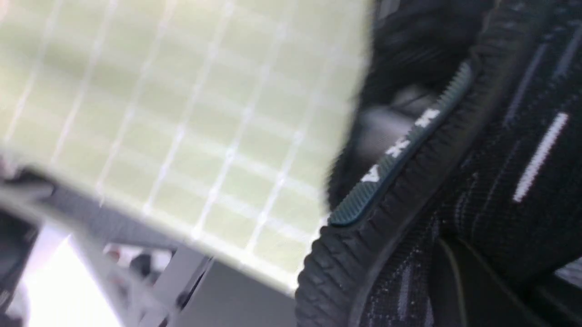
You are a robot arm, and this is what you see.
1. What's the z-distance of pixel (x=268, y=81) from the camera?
approx. 0.349 m
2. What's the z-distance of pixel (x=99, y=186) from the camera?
approx. 0.368 m
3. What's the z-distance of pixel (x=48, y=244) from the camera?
approx. 0.393 m
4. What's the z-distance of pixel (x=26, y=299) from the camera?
approx. 0.410 m
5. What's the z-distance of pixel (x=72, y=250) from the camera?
approx. 0.396 m
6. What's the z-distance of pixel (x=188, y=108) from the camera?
approx. 0.357 m
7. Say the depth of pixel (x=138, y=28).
approx. 0.355 m
